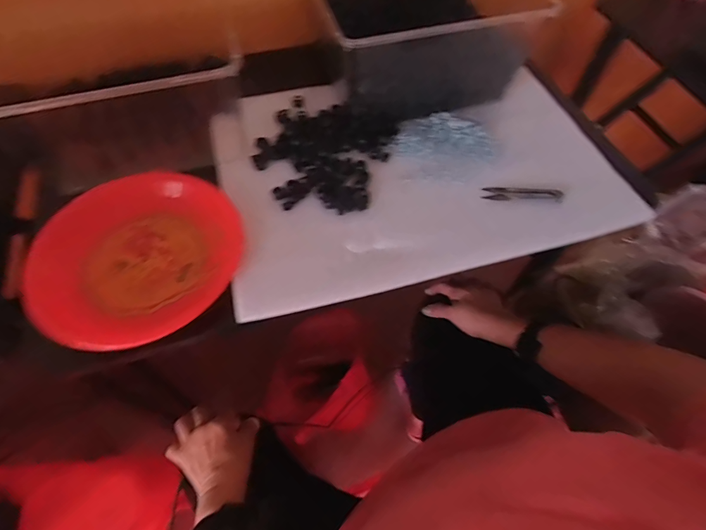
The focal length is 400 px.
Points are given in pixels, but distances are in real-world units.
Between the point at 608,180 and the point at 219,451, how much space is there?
1.986 ft

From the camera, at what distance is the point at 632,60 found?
814 mm

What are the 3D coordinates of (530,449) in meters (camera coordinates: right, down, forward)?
(0.164, 0.169, 0.373)

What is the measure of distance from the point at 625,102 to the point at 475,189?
0.620 metres

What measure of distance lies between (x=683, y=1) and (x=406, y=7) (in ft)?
2.449

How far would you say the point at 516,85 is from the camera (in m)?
0.618

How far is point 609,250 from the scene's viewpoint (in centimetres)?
66.5

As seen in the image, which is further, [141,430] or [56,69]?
[141,430]

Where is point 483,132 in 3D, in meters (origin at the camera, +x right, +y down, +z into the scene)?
(0.183, -0.186, 0.567)

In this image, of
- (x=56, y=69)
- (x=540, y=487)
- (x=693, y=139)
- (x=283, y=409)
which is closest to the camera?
(x=540, y=487)

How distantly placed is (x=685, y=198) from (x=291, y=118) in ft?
1.838

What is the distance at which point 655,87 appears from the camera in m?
0.785

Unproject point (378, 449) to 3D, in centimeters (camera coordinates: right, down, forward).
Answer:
(6.9, 49.6, 108.7)

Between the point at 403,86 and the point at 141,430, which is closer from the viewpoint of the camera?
the point at 403,86

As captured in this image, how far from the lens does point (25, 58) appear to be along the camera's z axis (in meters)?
0.611

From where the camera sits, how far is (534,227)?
1.688ft

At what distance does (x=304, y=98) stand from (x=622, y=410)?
0.595 m

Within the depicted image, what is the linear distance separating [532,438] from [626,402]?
14.1cm

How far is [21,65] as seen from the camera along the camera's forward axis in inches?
24.18

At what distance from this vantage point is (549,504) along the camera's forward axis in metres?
0.278

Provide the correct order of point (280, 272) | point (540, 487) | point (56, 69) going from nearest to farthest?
point (540, 487), point (280, 272), point (56, 69)

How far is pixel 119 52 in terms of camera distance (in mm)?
647

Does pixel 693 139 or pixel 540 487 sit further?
pixel 693 139
